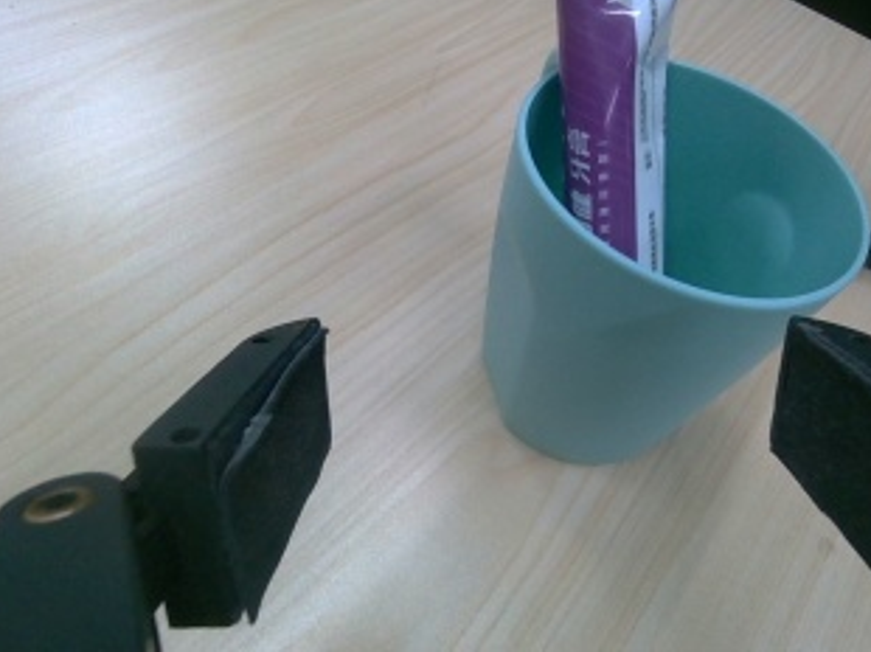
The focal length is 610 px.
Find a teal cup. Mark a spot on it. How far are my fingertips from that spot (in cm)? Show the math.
Where the fingertips would meet: pixel (543, 355), depth ≈ 11.4 cm
Teal cup: pixel (661, 293), depth ≈ 12.0 cm
Forward = object depth - fingertip depth = 12.0 - 11.4 = 0.6 cm
Right of the fingertips ≈ 2.4 cm
Down from the fingertips ≈ -1.2 cm
Total distance = √(forward² + right² + down²) = √(0.6² + 2.4² + (-1.2)²) = 2.7 cm
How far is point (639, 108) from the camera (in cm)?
15.0
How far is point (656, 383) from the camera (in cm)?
14.9
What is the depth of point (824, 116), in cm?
36.9
